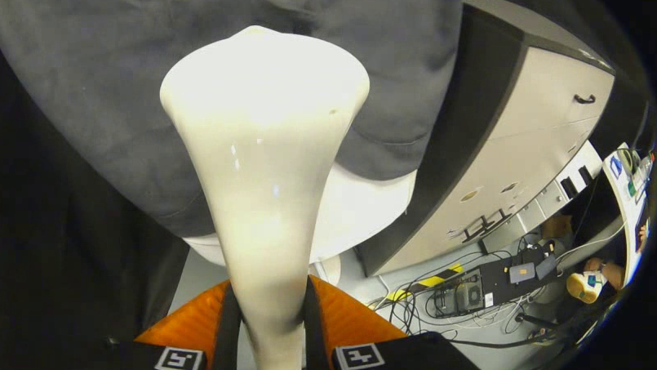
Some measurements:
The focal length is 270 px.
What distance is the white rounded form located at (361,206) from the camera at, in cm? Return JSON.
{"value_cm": 40.5}
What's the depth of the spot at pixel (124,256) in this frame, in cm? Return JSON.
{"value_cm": 91.6}
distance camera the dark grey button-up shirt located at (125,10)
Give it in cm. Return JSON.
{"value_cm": 11.4}
